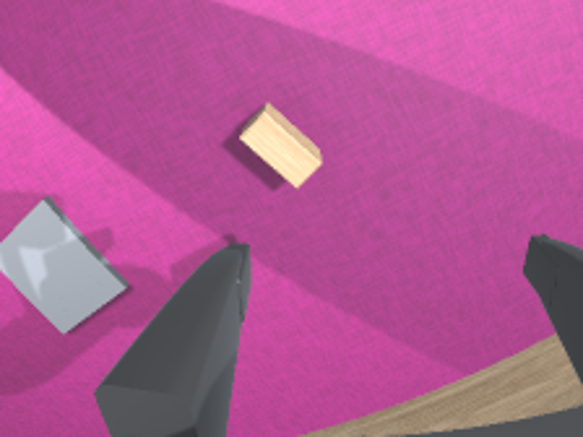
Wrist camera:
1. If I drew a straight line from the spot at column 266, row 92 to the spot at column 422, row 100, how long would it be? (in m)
0.116 metres
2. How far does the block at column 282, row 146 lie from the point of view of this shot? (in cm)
30.9 centimetres
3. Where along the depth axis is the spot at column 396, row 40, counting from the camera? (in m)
0.309 metres
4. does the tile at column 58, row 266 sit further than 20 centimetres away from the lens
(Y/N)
Y
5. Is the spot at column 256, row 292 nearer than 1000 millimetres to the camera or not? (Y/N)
Y
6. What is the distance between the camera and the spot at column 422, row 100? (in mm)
328 millimetres
